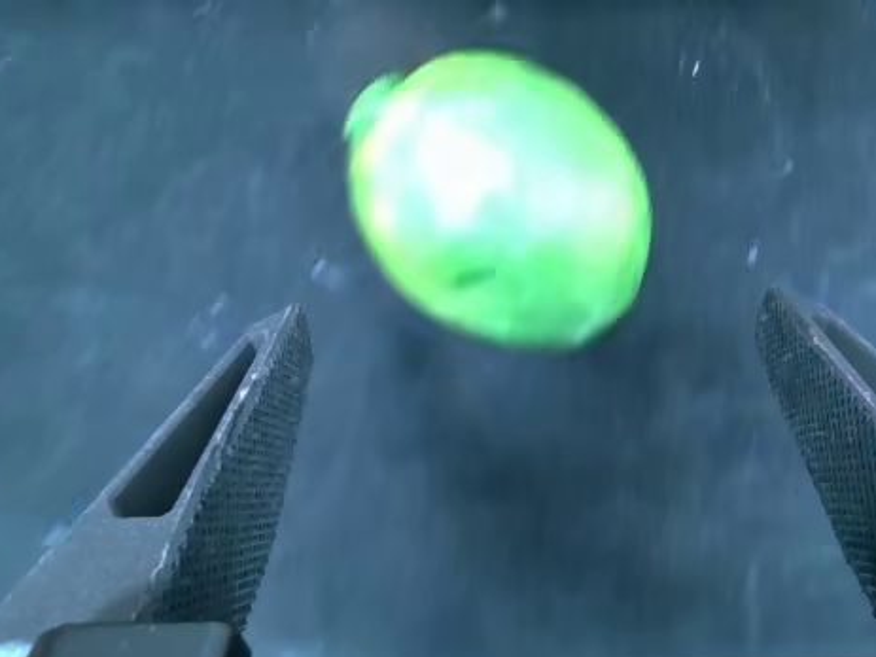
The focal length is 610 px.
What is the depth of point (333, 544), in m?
0.223
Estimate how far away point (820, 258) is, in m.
0.203
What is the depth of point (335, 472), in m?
0.213
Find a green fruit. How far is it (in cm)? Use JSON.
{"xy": [498, 186], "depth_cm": 12.7}
